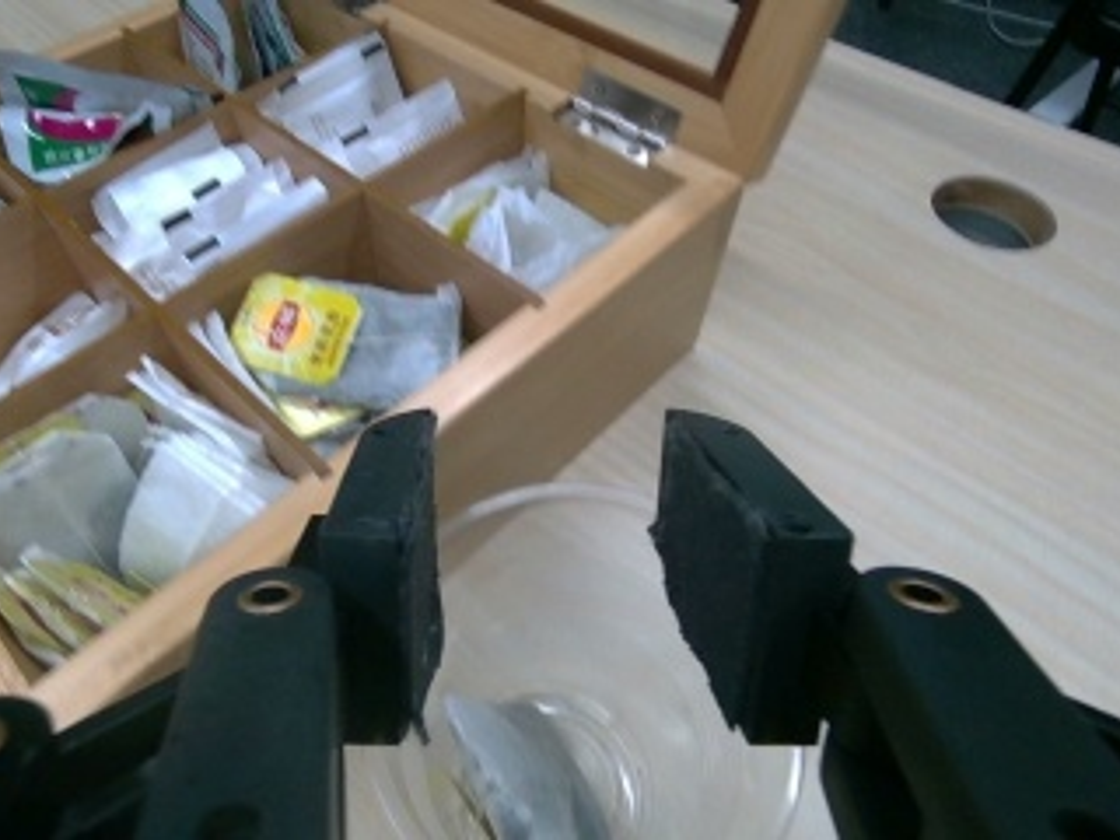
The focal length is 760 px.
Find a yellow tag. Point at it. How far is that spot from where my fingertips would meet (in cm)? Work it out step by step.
Where the fingertips would meet: pixel (541, 463), depth: about 11.2 cm
Yellow tag: pixel (295, 323), depth: about 20.8 cm
Forward = object depth - fingertip depth = 20.8 - 11.2 = 9.6 cm
Right of the fingertips: about -6.0 cm
Down from the fingertips: about -3.2 cm
Distance = sqrt(forward^2 + right^2 + down^2) = sqrt(9.6^2 + (-6.0)^2 + (-3.2)^2) = 11.8 cm
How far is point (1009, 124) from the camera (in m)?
0.365
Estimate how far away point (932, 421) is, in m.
0.262
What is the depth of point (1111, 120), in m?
1.386
